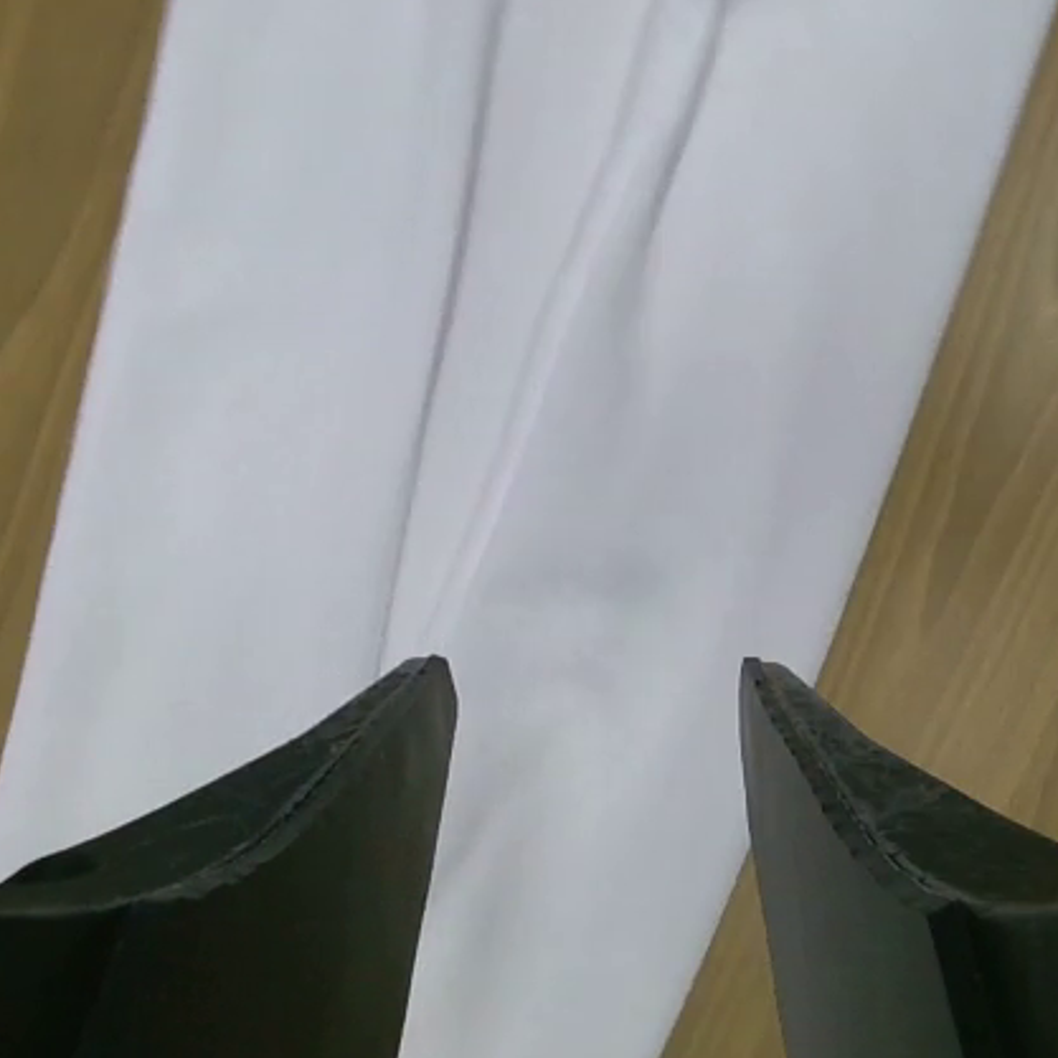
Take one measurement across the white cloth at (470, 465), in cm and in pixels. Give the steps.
Real size ≈ 22.5 cm
Endpoints: (99, 338), (843, 594)
Size in pixels = √((843 − 99)² + (594 − 338)²) = 787 px
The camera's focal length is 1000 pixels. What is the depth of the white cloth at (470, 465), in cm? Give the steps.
Depth = focal length × real size / size in pixels = 1000 × 22.5 / 787 = 28.6 cm
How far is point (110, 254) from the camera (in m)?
0.28
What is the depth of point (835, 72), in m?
0.26
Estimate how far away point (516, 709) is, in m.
0.29
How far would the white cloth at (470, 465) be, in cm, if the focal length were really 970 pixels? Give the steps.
Depth = focal length × real size / size in pixels = 970 × 22.5 / 787 = 27.7 cm
